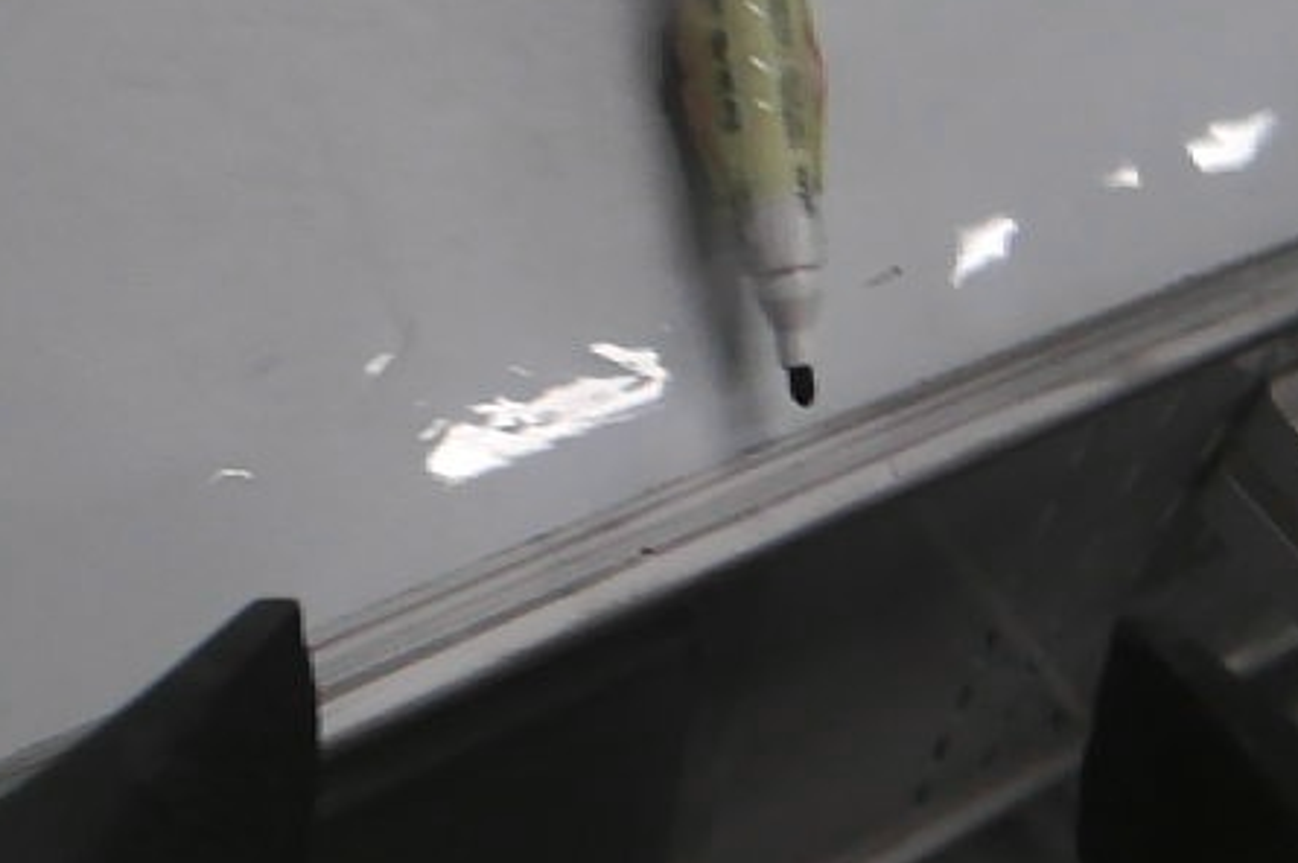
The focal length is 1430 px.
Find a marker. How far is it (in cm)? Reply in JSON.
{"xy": [748, 53], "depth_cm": 25.7}
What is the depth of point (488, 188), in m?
0.264
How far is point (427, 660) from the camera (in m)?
0.250
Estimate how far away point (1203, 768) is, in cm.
9.3
